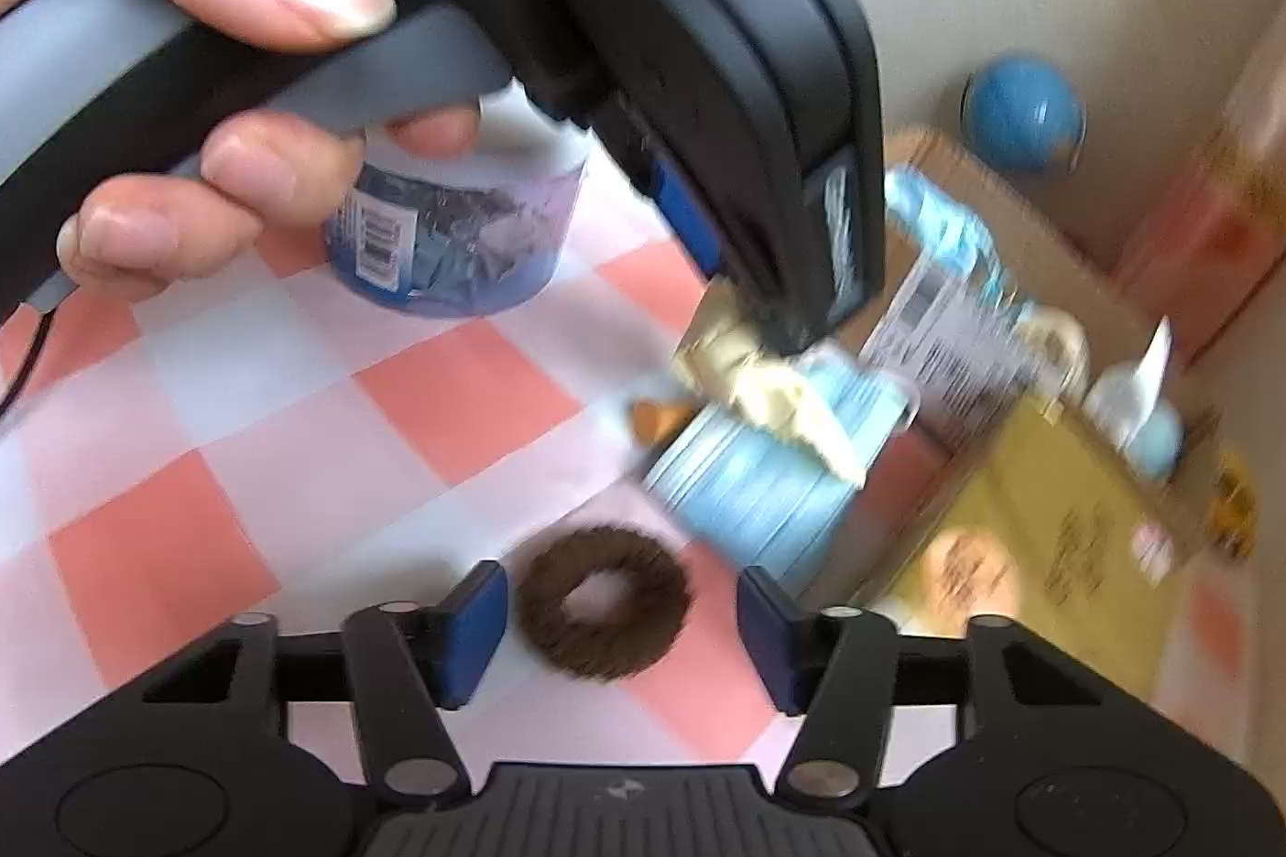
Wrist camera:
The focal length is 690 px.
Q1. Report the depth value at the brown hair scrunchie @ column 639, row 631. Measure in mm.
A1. 183

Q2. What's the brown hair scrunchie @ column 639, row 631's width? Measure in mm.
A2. 45

